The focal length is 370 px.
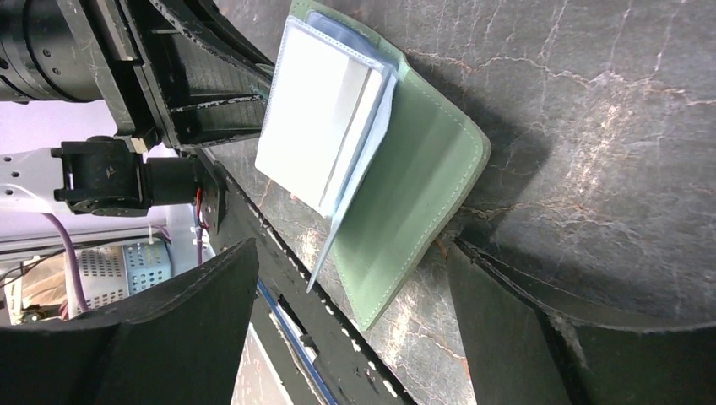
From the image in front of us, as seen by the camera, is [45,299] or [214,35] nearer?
[214,35]

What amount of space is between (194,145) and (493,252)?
6.66 inches

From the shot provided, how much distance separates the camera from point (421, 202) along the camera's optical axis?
0.137m

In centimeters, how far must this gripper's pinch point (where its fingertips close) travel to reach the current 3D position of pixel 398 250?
1.9

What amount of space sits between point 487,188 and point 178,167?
422mm

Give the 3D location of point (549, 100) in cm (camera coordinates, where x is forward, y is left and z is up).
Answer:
(11.8, -6.3, 3.3)

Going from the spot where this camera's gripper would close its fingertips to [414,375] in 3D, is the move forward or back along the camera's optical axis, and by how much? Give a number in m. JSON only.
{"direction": "forward", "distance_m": 0.032}

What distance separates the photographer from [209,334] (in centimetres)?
9.7

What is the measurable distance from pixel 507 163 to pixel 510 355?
0.230ft

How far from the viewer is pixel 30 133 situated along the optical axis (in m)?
0.617

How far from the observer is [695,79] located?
0.089 metres

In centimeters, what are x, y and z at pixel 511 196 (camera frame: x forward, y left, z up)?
(13.1, -5.6, 0.3)

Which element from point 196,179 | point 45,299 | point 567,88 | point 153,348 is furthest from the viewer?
point 45,299

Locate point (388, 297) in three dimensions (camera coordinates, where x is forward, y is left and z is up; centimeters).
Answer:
(15.5, -1.4, -4.0)

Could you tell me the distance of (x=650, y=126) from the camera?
0.317 feet

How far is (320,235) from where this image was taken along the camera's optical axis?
248 mm

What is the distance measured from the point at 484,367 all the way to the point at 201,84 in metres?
0.191

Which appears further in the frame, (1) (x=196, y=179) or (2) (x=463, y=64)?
(1) (x=196, y=179)

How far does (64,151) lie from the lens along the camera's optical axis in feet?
1.251

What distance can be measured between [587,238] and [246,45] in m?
0.193

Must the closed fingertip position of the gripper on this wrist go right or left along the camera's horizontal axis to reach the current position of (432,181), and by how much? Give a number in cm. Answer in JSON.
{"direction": "right", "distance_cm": 3.0}

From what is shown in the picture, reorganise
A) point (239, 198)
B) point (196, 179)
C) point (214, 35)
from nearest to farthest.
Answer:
point (214, 35)
point (239, 198)
point (196, 179)

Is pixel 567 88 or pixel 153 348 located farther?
pixel 567 88

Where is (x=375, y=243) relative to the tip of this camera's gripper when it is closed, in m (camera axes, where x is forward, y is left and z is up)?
(0.012, -0.010, -0.001)

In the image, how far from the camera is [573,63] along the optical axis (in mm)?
111

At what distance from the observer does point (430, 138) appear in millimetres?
135

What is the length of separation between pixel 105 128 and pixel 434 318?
0.740 meters
